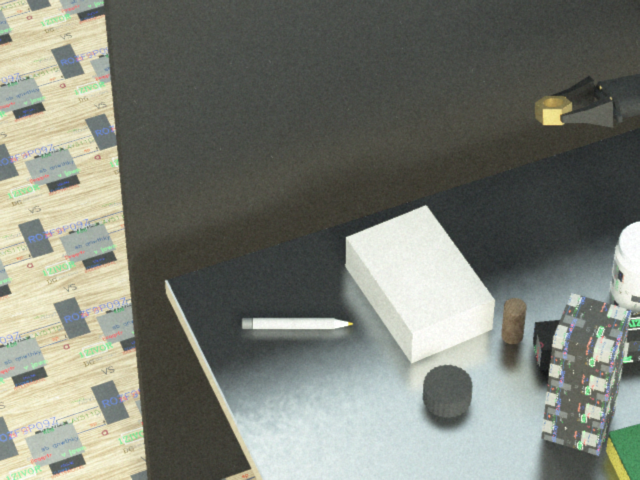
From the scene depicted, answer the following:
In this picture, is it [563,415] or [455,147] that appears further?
[455,147]

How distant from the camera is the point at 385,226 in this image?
3.091m

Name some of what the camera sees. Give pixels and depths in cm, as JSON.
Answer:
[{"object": "box", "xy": [419, 283], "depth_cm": 303.2}, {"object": "marker", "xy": [292, 323], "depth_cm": 305.2}]

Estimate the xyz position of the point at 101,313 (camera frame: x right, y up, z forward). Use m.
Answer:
(-0.349, -0.117, 3.909)

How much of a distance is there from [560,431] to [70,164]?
142.2 cm

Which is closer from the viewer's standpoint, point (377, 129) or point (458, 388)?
point (458, 388)

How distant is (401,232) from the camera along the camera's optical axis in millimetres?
3084

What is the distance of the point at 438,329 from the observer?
118.19 inches

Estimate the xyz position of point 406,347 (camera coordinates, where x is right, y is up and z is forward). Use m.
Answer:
(0.107, -0.133, 3.023)

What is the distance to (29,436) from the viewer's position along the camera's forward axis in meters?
3.755

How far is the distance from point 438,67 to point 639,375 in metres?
0.494

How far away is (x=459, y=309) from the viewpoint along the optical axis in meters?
3.006

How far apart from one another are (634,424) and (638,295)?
168 mm

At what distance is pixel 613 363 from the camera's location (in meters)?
2.799

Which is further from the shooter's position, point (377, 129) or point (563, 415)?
point (377, 129)

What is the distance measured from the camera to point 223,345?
3.046 m

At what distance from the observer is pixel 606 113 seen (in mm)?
2914

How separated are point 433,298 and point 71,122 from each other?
4.314 ft
